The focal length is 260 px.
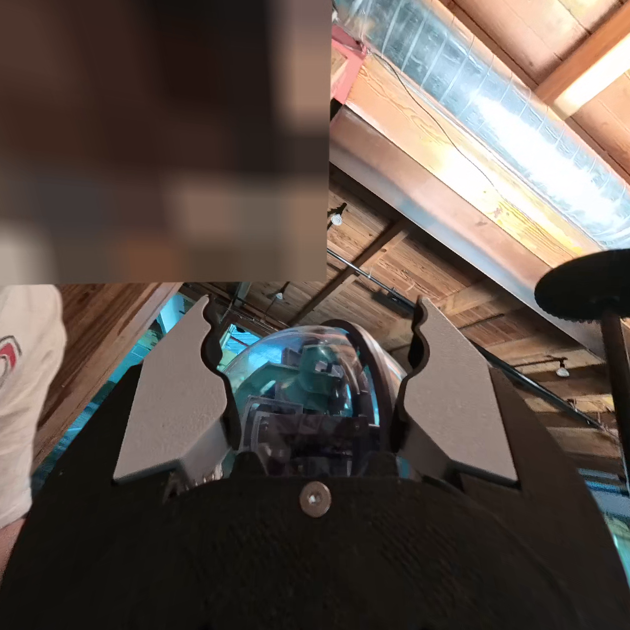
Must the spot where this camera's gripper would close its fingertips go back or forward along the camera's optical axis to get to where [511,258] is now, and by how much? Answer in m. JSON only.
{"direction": "forward", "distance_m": 1.908}

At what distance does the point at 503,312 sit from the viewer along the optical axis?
3397mm

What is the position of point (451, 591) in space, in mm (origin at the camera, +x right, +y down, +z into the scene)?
(20, 41, 40)

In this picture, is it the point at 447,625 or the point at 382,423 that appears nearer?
the point at 447,625

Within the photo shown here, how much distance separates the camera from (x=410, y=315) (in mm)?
4109

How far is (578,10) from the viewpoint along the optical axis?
1.417 m

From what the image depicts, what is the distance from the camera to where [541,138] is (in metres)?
1.303

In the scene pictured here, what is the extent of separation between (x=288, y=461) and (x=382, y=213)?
3.115 metres

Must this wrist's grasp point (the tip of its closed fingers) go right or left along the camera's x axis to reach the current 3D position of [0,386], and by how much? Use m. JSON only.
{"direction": "left", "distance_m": 0.296}

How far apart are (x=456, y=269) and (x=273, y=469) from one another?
350.3 centimetres

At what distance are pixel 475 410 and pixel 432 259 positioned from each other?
3.420 meters

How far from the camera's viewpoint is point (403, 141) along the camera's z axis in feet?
5.657

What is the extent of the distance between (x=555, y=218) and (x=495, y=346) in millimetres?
2700

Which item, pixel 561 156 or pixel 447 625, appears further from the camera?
pixel 561 156

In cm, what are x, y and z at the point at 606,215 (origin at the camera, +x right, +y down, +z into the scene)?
(159.5, -54.4, 144.8)

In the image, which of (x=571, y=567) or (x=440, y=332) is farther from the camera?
(x=440, y=332)

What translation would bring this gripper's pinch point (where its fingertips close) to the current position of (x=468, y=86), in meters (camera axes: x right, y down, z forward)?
(0.719, -1.055, 1.084)

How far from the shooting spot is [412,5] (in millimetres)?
1122

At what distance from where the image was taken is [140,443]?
62 millimetres

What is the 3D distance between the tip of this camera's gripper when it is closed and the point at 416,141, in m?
2.013

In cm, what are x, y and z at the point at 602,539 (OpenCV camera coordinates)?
(5.2, 4.1, 4.8)

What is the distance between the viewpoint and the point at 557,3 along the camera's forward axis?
142.6cm

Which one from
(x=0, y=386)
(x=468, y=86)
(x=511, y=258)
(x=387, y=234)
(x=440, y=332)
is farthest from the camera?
(x=387, y=234)

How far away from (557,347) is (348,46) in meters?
3.788

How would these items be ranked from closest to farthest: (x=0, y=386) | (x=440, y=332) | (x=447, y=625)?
(x=447, y=625), (x=440, y=332), (x=0, y=386)

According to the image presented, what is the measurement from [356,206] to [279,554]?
319.2cm

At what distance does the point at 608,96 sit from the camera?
1.632 metres
